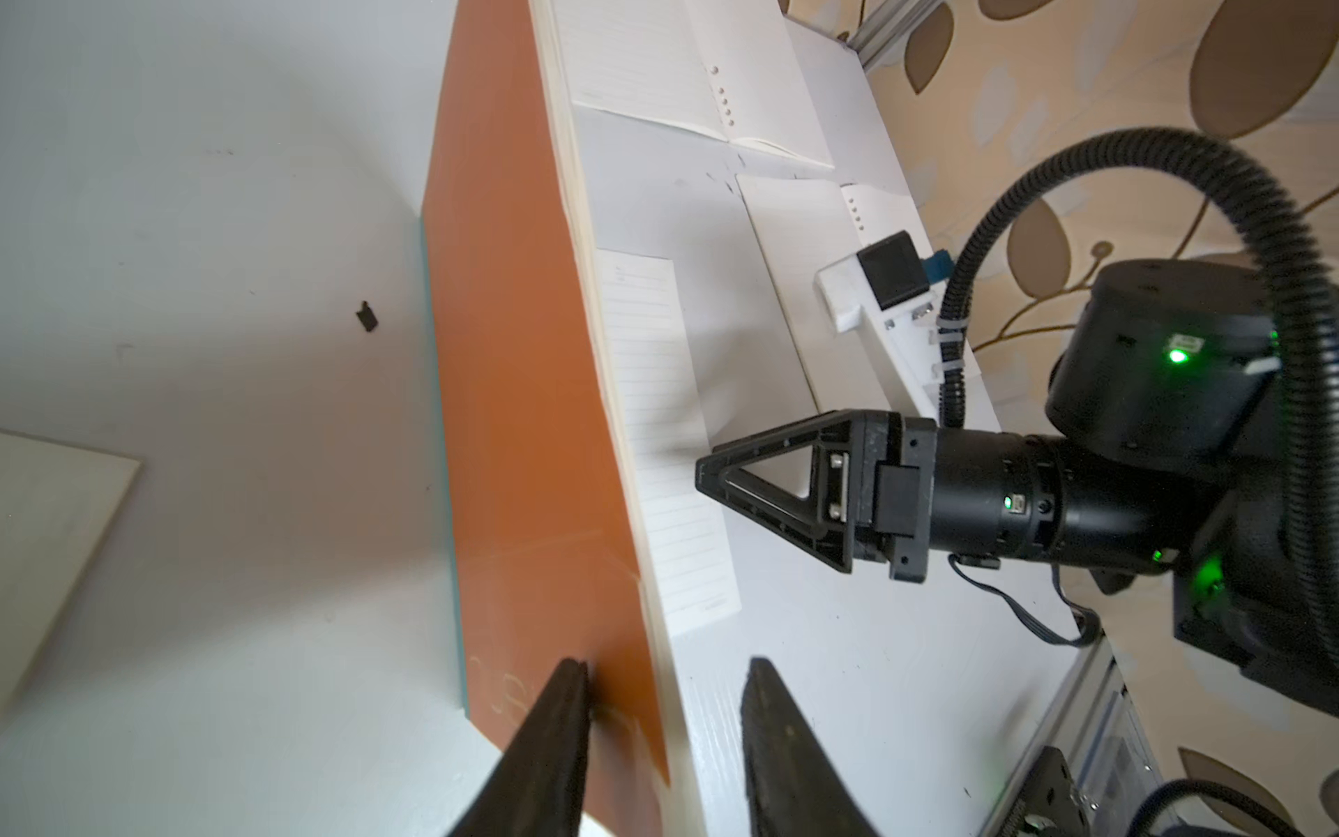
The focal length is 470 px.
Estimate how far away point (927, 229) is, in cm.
61.6
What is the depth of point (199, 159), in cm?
18.7
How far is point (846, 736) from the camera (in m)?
0.29
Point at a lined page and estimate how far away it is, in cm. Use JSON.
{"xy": [639, 294], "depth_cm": 29.2}
